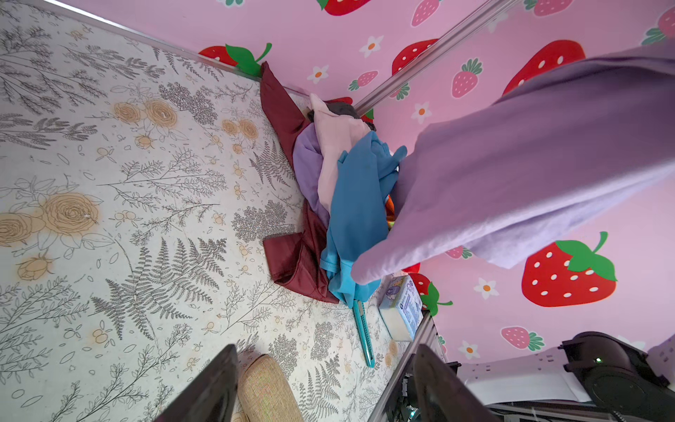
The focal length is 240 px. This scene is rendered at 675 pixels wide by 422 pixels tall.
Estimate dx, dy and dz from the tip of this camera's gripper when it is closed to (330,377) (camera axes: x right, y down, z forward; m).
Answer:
(0.002, 0.223, 0.342)

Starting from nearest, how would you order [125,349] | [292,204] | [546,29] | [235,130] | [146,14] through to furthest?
[125,349] < [146,14] < [235,130] < [292,204] < [546,29]

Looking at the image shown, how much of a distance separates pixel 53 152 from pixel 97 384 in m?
0.23

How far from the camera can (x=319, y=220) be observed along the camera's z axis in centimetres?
49.3

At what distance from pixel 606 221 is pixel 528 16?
0.48m

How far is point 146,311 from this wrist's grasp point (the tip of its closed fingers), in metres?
0.28

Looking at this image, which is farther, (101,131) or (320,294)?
(320,294)

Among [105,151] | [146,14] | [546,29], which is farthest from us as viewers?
[546,29]

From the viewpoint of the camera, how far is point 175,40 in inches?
14.69

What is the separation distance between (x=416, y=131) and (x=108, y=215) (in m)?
0.75

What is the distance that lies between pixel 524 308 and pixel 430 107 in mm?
605

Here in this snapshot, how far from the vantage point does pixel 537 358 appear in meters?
0.42

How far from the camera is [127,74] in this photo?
1.084 feet

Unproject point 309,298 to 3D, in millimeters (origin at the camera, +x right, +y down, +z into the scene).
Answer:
(-39, 143, 456)

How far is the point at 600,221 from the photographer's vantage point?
21.44 inches

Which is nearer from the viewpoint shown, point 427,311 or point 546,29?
point 546,29

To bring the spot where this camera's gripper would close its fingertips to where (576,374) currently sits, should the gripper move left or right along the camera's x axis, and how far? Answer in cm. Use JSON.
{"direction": "right", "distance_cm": 38.7}

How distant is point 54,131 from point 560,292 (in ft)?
3.29

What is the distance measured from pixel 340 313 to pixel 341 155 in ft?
1.01

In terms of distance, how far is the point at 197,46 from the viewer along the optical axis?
400 mm

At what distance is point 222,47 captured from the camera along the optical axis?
0.42 metres

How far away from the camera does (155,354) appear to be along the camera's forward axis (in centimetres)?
26.5

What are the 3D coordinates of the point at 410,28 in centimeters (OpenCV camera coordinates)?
(20.6, -45.5, 60.2)

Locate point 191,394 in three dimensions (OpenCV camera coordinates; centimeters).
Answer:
(-3.9, 4.7, 6.7)

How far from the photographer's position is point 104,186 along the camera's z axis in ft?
0.90

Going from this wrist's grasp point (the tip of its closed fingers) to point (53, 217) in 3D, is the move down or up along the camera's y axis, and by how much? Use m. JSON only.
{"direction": "up", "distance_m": 0.053}
